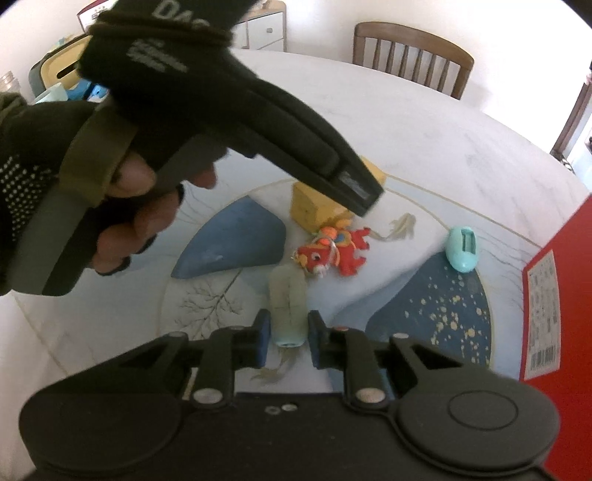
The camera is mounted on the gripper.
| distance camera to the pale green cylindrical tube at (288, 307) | 14 cm |
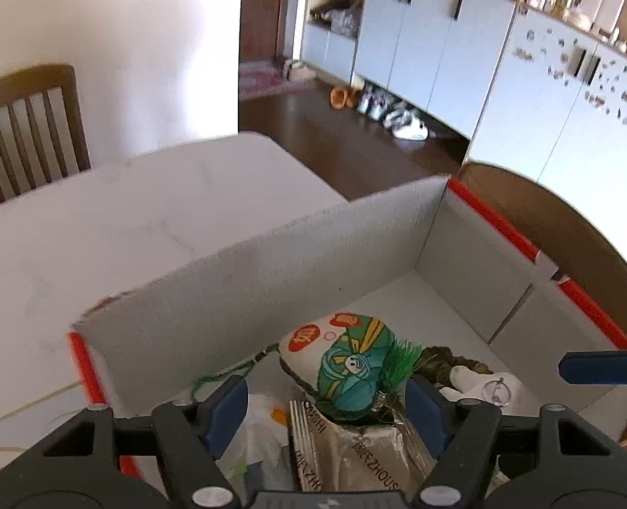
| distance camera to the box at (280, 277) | 24 cm |
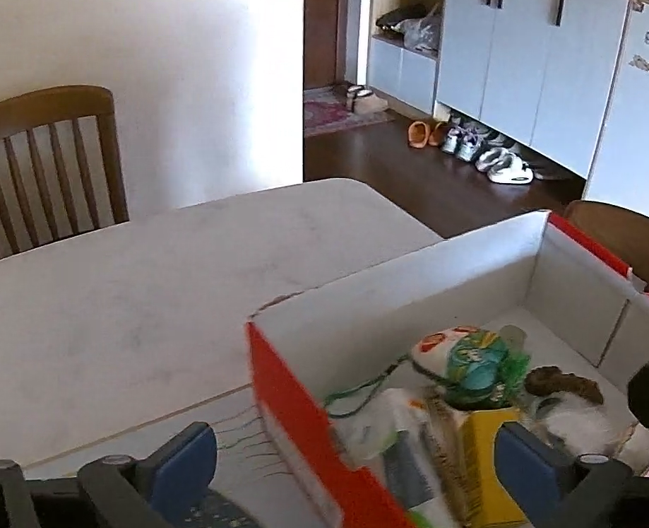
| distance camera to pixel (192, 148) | 129 cm |
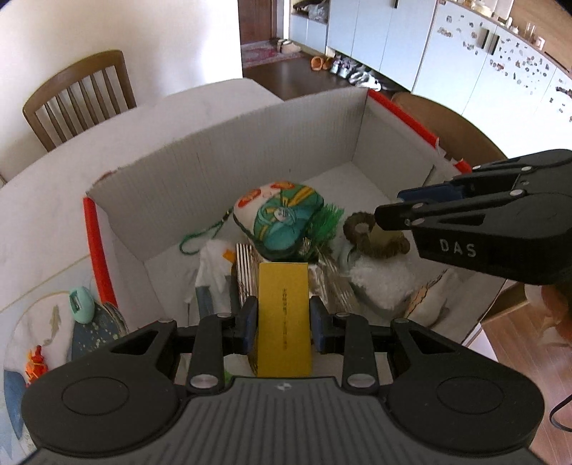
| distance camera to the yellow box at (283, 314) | 14 cm |
